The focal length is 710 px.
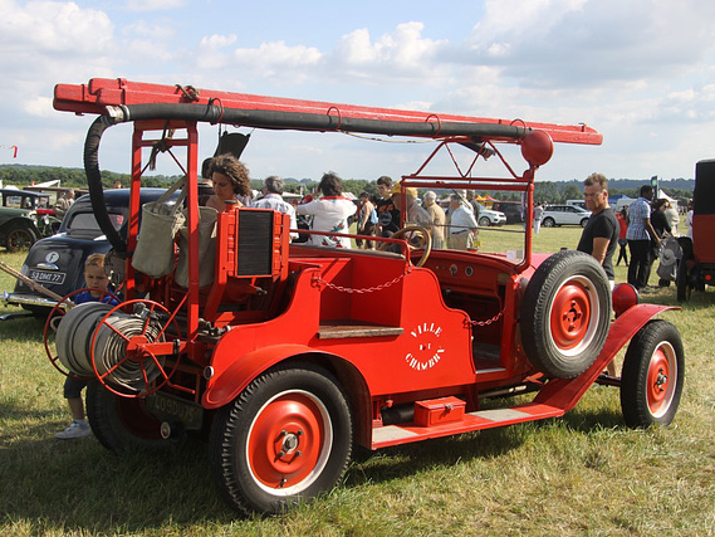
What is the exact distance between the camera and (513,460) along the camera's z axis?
15.5ft

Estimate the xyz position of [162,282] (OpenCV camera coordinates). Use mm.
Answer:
(-1158, 82, 4229)

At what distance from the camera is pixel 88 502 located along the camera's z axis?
12.7 ft

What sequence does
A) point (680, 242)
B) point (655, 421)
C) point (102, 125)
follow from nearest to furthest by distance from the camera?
point (102, 125)
point (655, 421)
point (680, 242)

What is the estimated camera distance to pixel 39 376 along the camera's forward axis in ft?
21.2

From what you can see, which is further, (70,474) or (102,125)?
(70,474)

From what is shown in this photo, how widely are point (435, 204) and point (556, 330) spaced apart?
1.38 meters

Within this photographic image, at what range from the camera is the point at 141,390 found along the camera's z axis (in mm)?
3784

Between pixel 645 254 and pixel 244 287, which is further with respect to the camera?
pixel 645 254

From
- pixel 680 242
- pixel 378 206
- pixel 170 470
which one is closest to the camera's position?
pixel 170 470

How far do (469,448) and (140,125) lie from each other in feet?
9.93

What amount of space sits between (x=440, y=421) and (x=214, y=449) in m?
1.49

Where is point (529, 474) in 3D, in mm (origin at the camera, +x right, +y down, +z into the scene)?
(1091, 1306, 4536)

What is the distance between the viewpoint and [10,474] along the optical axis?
4296 millimetres

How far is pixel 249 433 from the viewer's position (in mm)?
3609

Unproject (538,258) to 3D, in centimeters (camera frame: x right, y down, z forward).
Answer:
(141, -8, 557)

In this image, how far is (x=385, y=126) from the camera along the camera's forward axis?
415cm

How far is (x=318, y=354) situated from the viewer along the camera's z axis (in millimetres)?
3922

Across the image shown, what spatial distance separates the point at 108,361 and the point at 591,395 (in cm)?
430

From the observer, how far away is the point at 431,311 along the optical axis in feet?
14.3

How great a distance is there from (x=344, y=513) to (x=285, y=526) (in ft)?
1.12

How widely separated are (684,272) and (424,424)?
9270mm

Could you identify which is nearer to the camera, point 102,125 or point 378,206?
point 102,125
